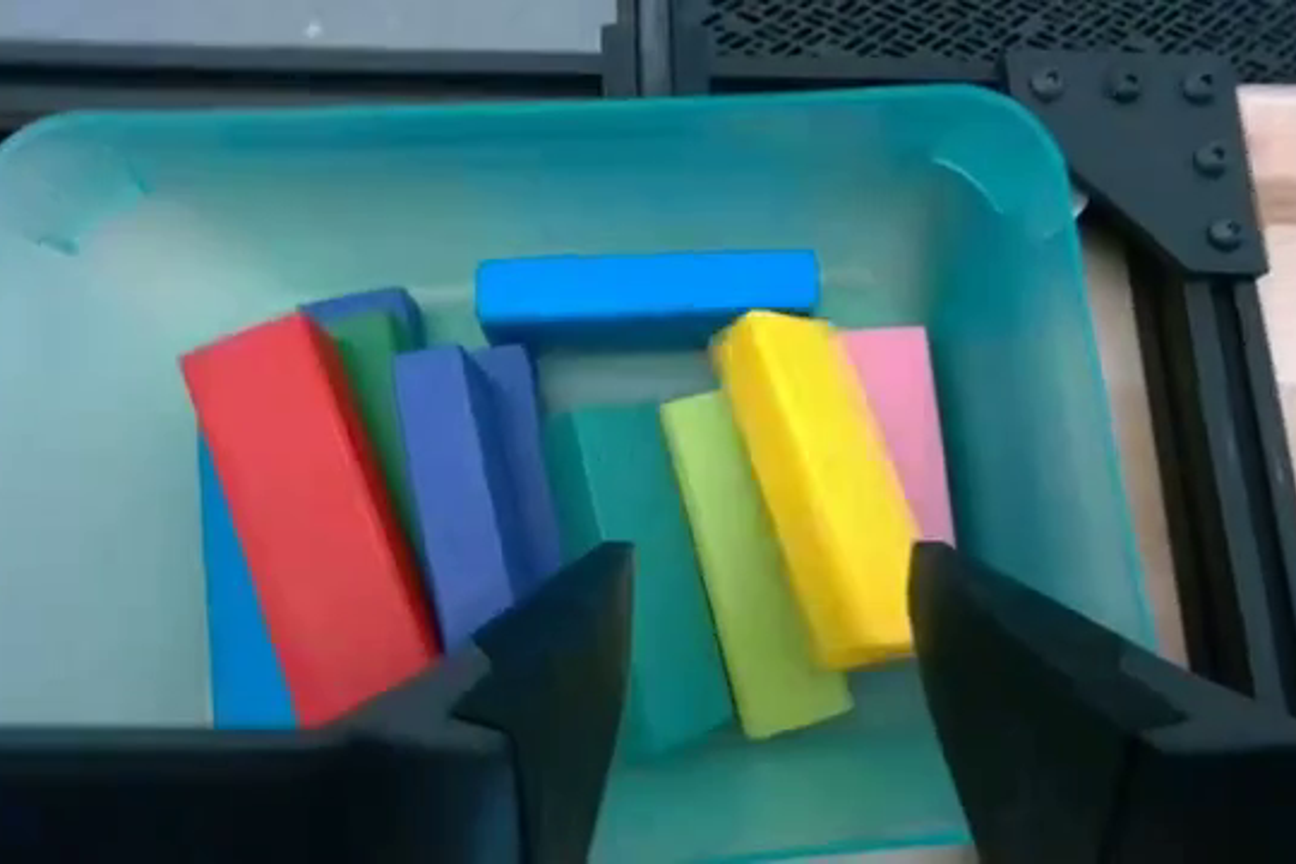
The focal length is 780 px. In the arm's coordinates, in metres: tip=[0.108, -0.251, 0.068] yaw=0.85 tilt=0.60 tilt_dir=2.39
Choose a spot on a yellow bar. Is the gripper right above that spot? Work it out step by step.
Yellow bar: at (819, 483)
Spot straight below the gripper: (743, 588)
Gap right in the picture ~ 0.015 m
Gap up in the picture ~ 0.020 m
Picture right, in the arm's axes = (cos(yaw), sin(yaw)) = (cos(0.85), sin(0.85)) = (0.660, 0.751)
Picture up, in the arm's axes = (-sin(yaw), cos(yaw)) = (-0.751, 0.660)
Move = gap right * picture right + gap up * picture up = 0.015 * (0.660, 0.751) + 0.020 * (-0.751, 0.660) = (-0.005, 0.024) m
Target = tip + move = (0.108, -0.251) + (-0.005, 0.024) = (0.103, -0.227) m
Distance to move = sqrt((-0.005)**2 + 0.024**2) = 0.025 m
Lined up (within 0.02 m)? 0.025 >= 0.02, so no
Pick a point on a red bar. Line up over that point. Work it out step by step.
Red bar: at (306, 514)
Spot straight below the gripper: (743, 588)
Gap right in the picture ~ -0.079 m
Gap up in the picture ~ 0.012 m
Picture right, in the arm's axes = (cos(yaw), sin(yaw)) = (cos(0.85), sin(0.85)) = (0.660, 0.751)
Picture up, in the arm's axes = (-sin(yaw), cos(yaw)) = (-0.751, 0.660)
Move = gap right * picture right + gap up * picture up = -0.079 * (0.660, 0.751) + 0.012 * (-0.751, 0.660) = (-0.061, -0.051) m
Target = tip + move = (0.108, -0.251) + (-0.061, -0.051) = (0.047, -0.302) m
Distance to move = sqrt((-0.061)**2 + (-0.051)**2) = 0.080 m
Lined up before moving (within 0.02 m)? 0.080 >= 0.02, so no
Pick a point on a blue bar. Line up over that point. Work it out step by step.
Blue bar: at (649, 289)
Spot straight below the gripper: (743, 588)
Gap right in the picture ~ -0.020 m
Gap up in the picture ~ 0.064 m
Picture right, in the arm's axes = (cos(yaw), sin(yaw)) = (cos(0.85), sin(0.85)) = (0.660, 0.751)
Picture up, in the arm's axes = (-sin(yaw), cos(yaw)) = (-0.751, 0.660)
Move = gap right * picture right + gap up * picture up = -0.020 * (0.660, 0.751) + 0.064 * (-0.751, 0.660) = (-0.061, 0.027) m
Target = tip + move = (0.108, -0.251) + (-0.061, 0.027) = (0.047, -0.224) m
Distance to move = sqrt((-0.061)**2 + 0.027**2) = 0.067 m
Lined up before moving (within 0.02 m)? 0.067 >= 0.02, so no
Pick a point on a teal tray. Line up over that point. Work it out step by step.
Teal tray: at (70, 553)
Spot straight below the gripper: (743, 588)
Gap right in the picture ~ -0.121 m
Gap up in the picture ~ 0.004 m
Picture right, in the arm's axes = (cos(yaw), sin(yaw)) = (cos(0.85), sin(0.85)) = (0.660, 0.751)
Picture up, in the arm's axes = (-sin(yaw), cos(yaw)) = (-0.751, 0.660)
Move = gap right * picture right + gap up * picture up = -0.121 * (0.660, 0.751) + 0.004 * (-0.751, 0.660) = (-0.083, -0.088) m
Target = tip + move = (0.108, -0.251) + (-0.083, -0.088) = (0.025, -0.339) m
Distance to move = sqrt((-0.083)**2 + (-0.088)**2) = 0.121 m
Lined up before moving (within 0.02 m)? 0.121 >= 0.02, so no
